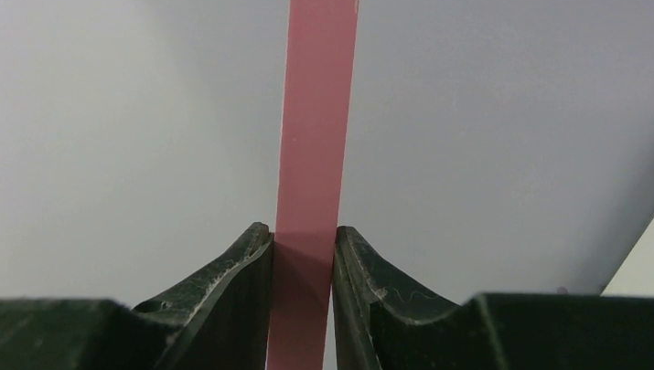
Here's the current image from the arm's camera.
please estimate depth for the point at (574, 137)
I need it in centimeters. Around 55.9 centimeters
How far off is the point at (186, 236) from the point at (474, 133) (centimeters)? Around 42.2 centimeters
Where along the depth axis is the point at (591, 242), counting from the camera (centimeters)? Around 59.4 centimeters
